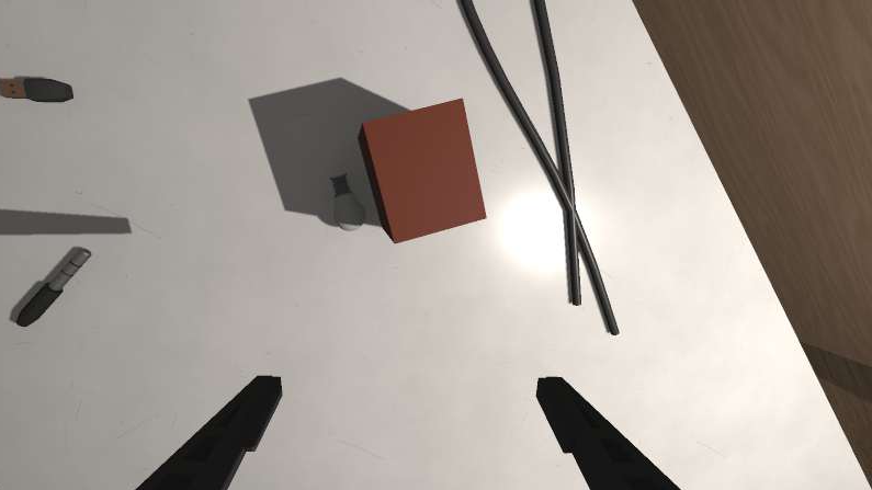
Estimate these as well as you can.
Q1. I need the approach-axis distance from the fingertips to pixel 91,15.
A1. 150 mm

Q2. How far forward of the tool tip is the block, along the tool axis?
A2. 102 mm

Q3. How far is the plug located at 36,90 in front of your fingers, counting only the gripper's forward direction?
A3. 132 mm

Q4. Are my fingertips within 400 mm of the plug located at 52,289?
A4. Yes

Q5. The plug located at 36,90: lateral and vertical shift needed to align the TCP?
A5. 196 mm left / 86 mm up

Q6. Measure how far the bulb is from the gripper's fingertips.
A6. 151 mm

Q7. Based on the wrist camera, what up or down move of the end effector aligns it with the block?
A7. 48 mm up

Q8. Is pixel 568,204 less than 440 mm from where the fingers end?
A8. Yes

